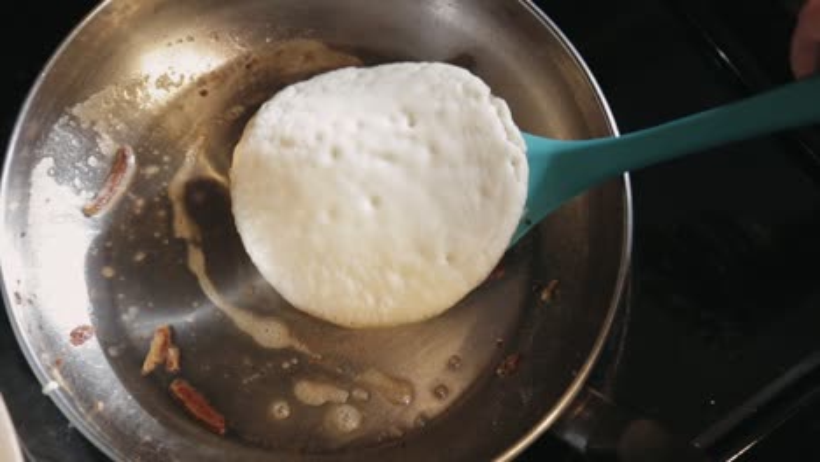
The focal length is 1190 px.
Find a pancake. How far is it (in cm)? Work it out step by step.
Position in the image: (379, 189)
Edges: (239, 228), (523, 154)
Apparent span = sqrt((523 - 239)**2 + (228 - 154)**2) = 293 px
Real span ~ 12.0 cm
Distance from the camera = focal length * real span / apparent span = 1190 * 12.0 / 293 = 48.7 cm
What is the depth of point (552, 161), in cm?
49.6
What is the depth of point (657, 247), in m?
0.539
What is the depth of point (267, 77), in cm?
55.9
